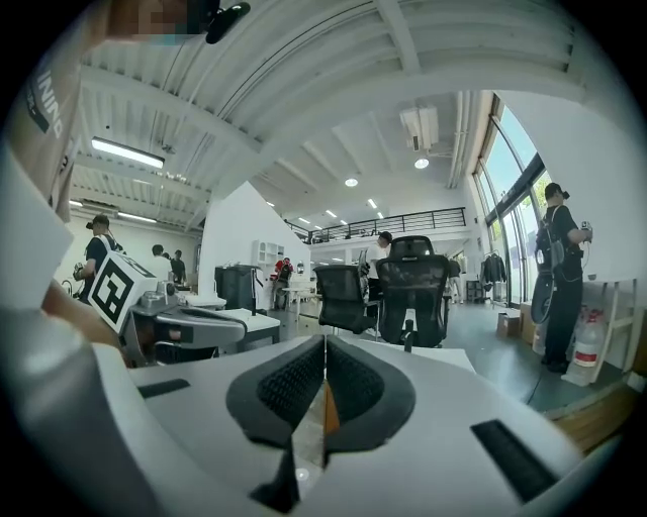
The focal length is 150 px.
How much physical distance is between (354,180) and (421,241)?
568.1cm

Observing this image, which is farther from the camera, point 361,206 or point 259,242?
point 361,206

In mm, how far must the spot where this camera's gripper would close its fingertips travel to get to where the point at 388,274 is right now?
1118

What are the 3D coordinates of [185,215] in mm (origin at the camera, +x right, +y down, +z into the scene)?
(-4196, -1355, 3532)

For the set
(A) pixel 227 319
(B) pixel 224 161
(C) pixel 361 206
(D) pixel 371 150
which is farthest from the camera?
(C) pixel 361 206

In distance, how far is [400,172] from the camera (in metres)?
5.535

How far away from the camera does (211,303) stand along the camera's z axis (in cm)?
182.0

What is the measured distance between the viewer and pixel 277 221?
4833 mm

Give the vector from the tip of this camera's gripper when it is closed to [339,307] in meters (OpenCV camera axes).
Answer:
(0.138, 0.400, 1.329)

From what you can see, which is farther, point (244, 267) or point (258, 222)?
point (258, 222)

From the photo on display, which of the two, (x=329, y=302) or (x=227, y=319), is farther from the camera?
(x=329, y=302)

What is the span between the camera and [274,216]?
4.743 m

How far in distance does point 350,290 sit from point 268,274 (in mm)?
3456

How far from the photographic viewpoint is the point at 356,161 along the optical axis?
5565mm

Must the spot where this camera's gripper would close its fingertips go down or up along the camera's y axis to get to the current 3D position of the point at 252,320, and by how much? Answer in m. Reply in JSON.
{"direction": "down", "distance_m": 0.477}

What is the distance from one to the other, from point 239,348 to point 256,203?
13.575 ft

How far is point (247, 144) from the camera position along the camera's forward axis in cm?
149.3

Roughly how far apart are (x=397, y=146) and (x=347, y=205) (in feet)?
10.475

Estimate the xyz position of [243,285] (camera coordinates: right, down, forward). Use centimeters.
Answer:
(-145.4, 43.5, 249.0)

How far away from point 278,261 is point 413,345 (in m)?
4.328

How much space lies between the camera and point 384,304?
115.8 centimetres

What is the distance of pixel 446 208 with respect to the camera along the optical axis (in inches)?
188.11

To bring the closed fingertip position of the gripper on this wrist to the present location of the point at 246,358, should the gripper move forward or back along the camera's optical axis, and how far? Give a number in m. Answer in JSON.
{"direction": "back", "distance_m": 0.043}

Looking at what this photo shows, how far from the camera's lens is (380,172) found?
6.011m

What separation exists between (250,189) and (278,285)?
2863mm

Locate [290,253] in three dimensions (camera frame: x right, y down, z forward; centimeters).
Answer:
(-121.7, -23.3, 524.1)

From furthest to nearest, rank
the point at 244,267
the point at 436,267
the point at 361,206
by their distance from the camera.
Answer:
the point at 361,206, the point at 244,267, the point at 436,267
